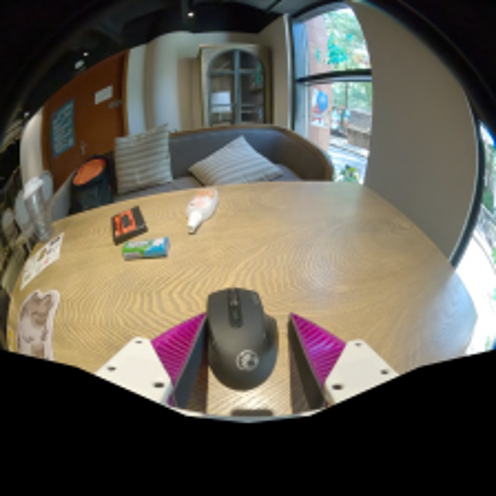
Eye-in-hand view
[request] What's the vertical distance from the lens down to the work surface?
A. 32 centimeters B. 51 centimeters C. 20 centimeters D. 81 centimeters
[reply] C
